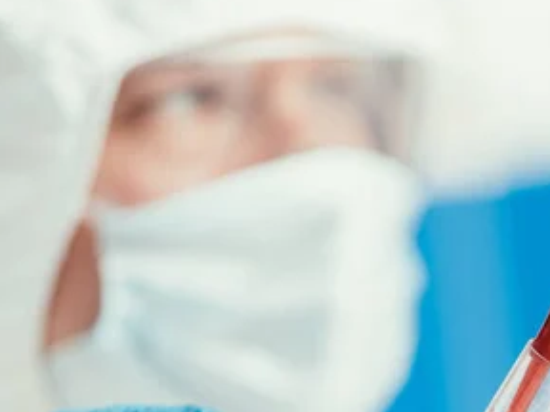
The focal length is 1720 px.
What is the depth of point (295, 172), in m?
0.677
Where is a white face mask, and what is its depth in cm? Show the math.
Pixel: (256, 309)
Edge pixels: (65, 405), (417, 203)
Span in pixels = √((417 - 65)² + (405 - 203)²) = 406 px
Real span ≈ 16.0 cm
Distance = focal length · real span / span in pixels = 1720 · 16.0 / 406 = 67.8 cm
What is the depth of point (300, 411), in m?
0.685
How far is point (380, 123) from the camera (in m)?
0.752
